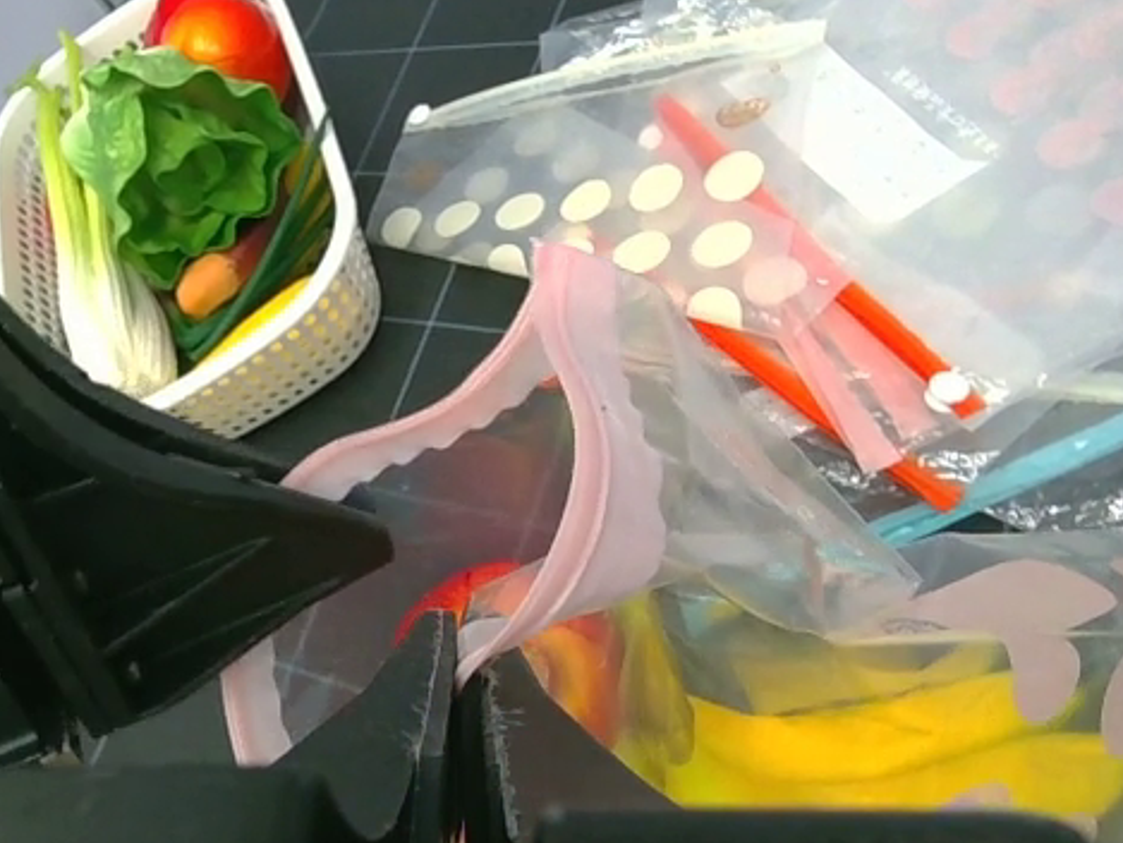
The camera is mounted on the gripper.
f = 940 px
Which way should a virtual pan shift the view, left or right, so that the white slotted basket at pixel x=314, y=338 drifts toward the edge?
Right
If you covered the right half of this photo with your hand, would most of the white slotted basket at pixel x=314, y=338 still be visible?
Yes
